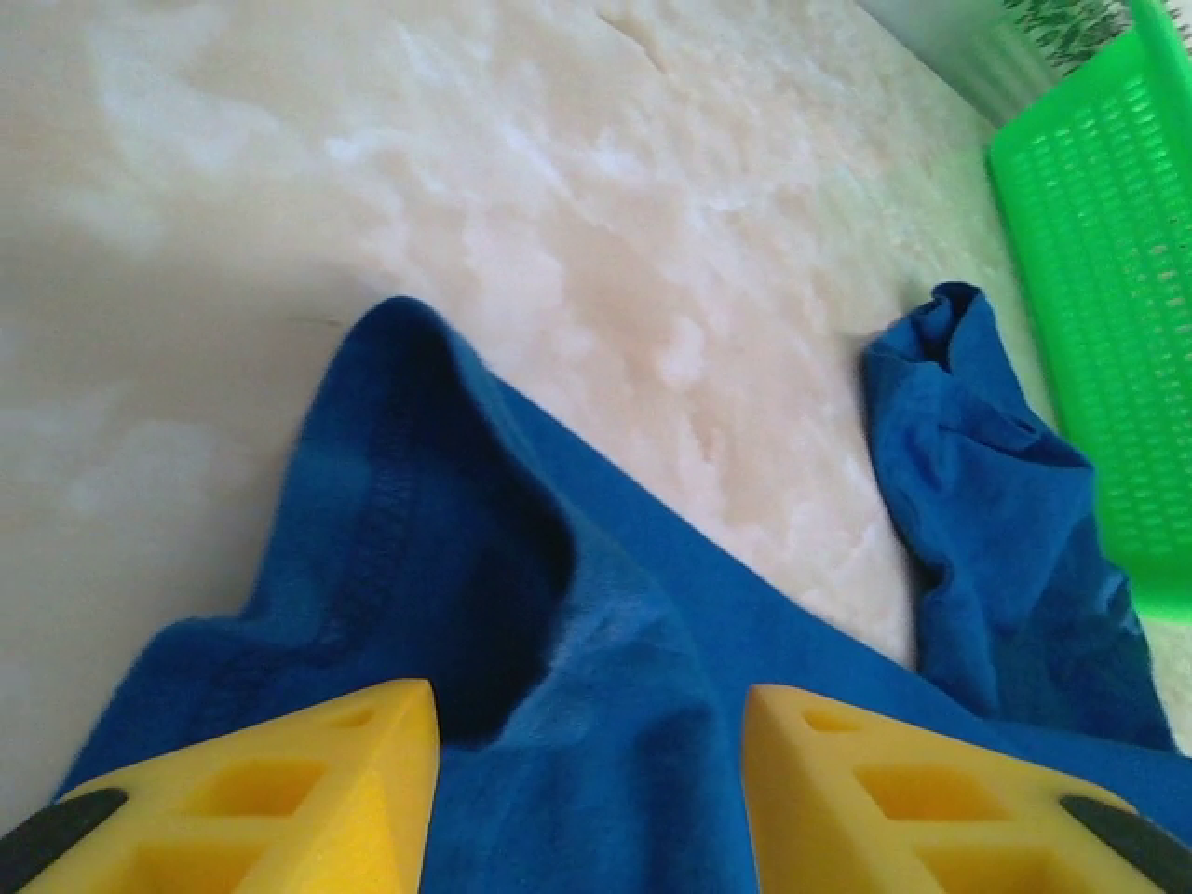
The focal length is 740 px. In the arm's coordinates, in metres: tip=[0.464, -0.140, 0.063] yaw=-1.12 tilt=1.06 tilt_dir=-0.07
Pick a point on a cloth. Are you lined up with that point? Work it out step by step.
Cloth: at (1032, 637)
Going straight down, the gripper lands at: (474, 726)
Error right in the picture ≈ 0.265 m
Error up in the picture ≈ 0.043 m
Picture right, in the arm's axes = (cos(yaw), sin(yaw)) = (cos(-1.12), sin(-1.12)) = (0.436, -0.900)
Picture up, in the arm's axes = (-sin(yaw), cos(yaw)) = (0.900, 0.436)
Move = error right × picture right + error up × picture up = 0.265 × (0.436, -0.900) + 0.043 × (0.900, 0.436) = (0.154, -0.220) m
Goal = tip + move = (0.464, -0.140) + (0.154, -0.220) = (0.618, -0.360) m
Distance to move = √(0.154² + (-0.220)²) = 0.269 m
Lined up (within 0.02 m)? 0.269 ≥ 0.02, so no
